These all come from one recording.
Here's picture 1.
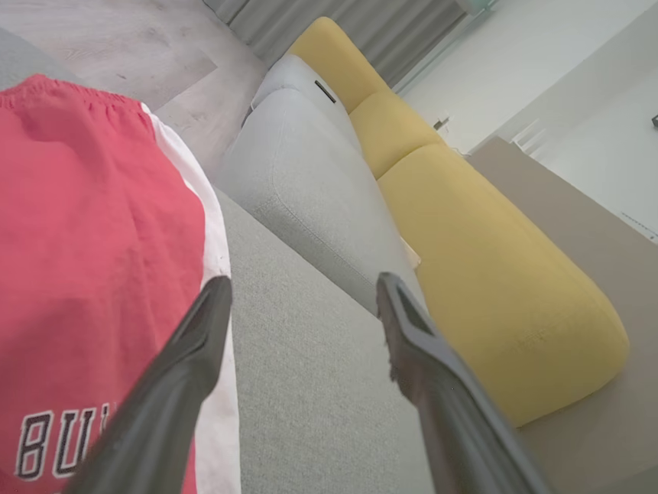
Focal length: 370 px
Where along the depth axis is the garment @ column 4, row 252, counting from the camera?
12.0 cm
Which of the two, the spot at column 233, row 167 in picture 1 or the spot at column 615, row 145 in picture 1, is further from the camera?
the spot at column 615, row 145 in picture 1
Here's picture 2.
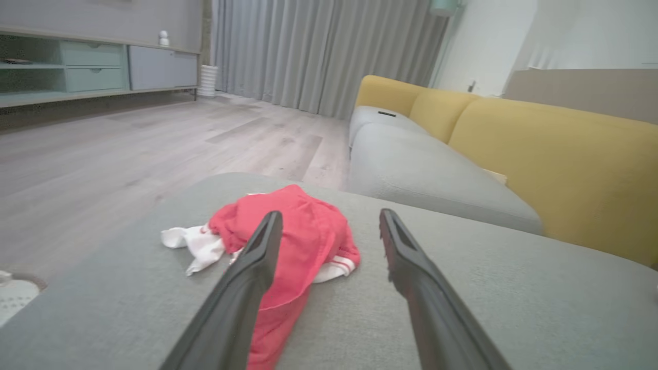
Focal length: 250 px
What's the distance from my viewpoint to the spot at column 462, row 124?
155.3 cm
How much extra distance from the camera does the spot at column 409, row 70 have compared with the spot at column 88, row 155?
228.1 cm
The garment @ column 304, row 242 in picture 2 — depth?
24.8 cm
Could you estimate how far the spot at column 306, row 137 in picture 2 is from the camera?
236.2 cm
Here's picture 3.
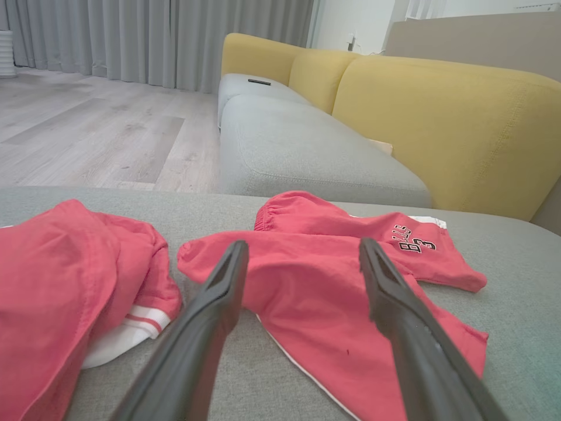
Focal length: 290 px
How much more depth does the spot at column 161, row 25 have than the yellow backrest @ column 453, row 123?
234.2 cm
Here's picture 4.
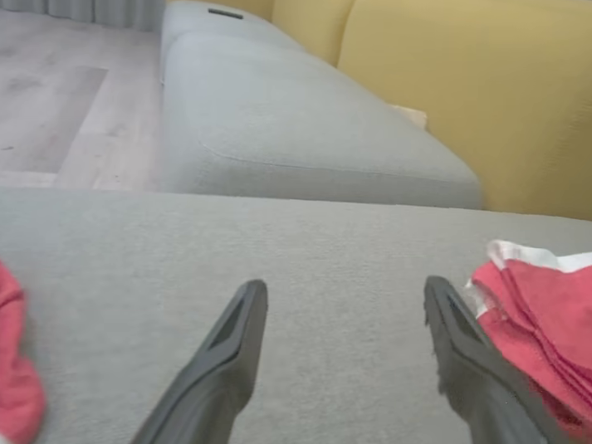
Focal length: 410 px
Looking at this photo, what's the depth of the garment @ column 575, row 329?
22.4 cm
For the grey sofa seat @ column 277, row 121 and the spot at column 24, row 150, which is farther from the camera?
the spot at column 24, row 150
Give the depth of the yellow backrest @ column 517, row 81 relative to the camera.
75.3 cm
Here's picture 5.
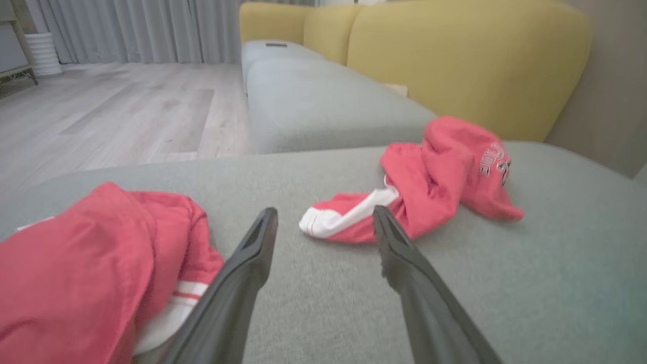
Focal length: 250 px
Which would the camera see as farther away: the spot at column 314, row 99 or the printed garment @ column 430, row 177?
the spot at column 314, row 99
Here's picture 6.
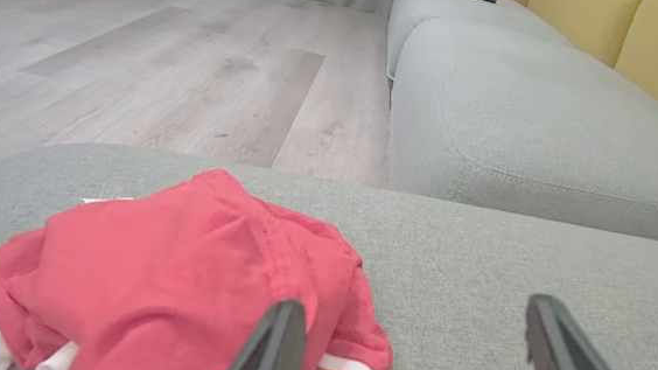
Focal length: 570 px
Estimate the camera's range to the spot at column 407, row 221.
41.9 cm
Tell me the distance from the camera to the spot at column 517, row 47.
128.3 cm
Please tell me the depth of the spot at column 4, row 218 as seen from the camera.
36.9 cm
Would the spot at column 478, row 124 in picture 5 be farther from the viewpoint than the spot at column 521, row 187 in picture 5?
yes
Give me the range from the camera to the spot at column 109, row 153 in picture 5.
108.9 cm
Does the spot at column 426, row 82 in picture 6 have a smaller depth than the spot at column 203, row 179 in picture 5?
no
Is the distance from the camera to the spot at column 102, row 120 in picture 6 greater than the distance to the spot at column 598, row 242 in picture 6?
yes
